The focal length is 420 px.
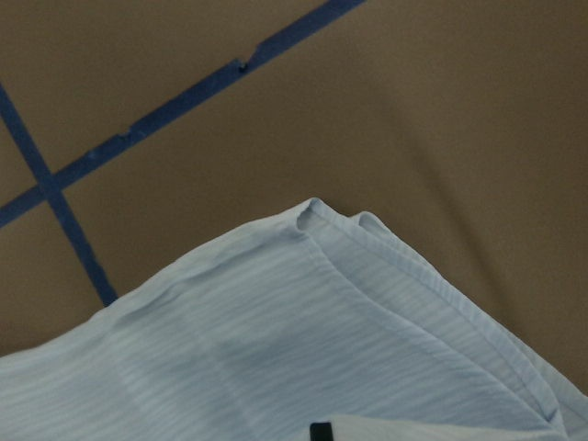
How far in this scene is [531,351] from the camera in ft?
0.665

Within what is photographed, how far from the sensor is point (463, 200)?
206mm

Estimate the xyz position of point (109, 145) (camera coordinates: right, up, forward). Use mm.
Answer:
(-98, 39, 225)

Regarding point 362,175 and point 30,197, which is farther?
point 30,197

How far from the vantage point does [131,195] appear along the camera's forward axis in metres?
0.225

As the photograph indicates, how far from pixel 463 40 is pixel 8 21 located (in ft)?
0.781

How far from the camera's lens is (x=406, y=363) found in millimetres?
209

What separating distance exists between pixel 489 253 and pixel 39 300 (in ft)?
0.786

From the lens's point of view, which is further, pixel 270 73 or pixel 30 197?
pixel 30 197

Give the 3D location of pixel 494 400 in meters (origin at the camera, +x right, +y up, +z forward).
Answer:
(0.097, -0.088, 0.206)

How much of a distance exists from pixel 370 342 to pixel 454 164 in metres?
0.096

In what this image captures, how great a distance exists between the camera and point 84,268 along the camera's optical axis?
0.232 meters

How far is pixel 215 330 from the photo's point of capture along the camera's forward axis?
223 mm

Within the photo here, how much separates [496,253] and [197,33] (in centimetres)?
18.4

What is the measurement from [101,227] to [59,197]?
0.029 meters

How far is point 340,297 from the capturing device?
0.697 ft

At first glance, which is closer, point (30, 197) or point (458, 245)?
point (458, 245)

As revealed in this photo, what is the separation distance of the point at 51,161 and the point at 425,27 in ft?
0.671

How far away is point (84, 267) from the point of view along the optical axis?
0.761ft

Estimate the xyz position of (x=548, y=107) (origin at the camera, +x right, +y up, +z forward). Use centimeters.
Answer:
(11.8, 5.2, 19.8)

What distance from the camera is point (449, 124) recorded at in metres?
0.204
